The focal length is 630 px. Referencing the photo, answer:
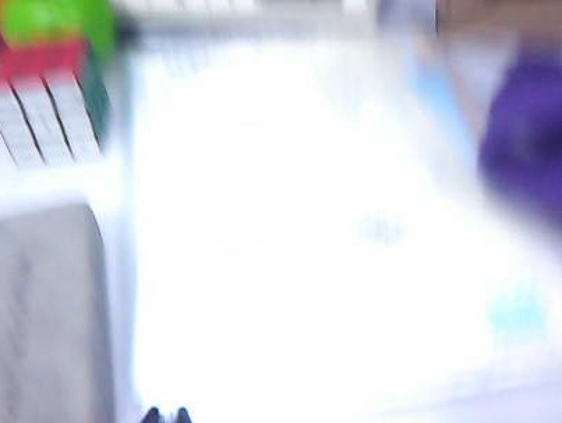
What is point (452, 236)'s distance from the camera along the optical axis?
30.6 cm

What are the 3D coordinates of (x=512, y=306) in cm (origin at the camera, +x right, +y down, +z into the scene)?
(9.6, 3.9, 27.8)

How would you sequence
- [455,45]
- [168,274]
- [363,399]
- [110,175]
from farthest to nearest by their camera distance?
[455,45] > [110,175] > [168,274] > [363,399]

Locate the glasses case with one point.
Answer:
(24, 355)

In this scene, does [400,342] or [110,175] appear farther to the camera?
[110,175]

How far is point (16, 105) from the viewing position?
36.2 centimetres

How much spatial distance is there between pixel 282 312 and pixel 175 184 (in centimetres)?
10.8

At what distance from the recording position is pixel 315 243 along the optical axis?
0.31 meters

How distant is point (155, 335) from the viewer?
0.923 ft

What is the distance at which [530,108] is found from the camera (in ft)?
1.00

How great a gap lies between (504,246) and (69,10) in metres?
0.31

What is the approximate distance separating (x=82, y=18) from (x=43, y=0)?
0.03 meters

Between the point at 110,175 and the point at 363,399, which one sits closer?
the point at 363,399

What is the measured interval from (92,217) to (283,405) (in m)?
0.13

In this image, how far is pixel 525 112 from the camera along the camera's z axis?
30.3cm

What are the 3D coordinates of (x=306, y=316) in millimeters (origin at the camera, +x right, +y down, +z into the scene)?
(11, 45, 281)

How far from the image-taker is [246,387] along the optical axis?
0.856ft

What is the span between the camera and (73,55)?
376 millimetres
